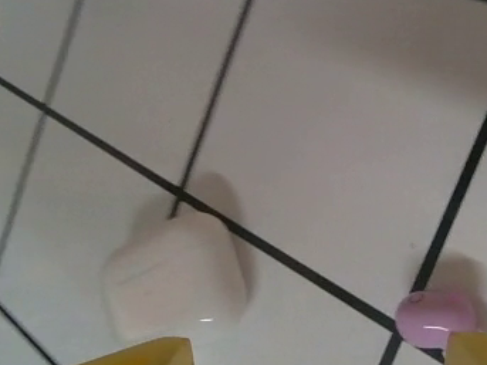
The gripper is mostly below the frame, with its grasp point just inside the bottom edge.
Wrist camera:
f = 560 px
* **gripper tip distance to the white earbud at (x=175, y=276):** 0.11 metres.
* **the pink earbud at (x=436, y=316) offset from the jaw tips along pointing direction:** 0.05 metres.
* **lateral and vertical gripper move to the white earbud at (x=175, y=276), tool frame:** Left 0.05 metres, then down 0.05 metres.
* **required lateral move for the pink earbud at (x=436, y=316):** Right.
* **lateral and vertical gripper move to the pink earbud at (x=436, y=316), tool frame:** Right 0.03 metres, then down 0.03 metres.
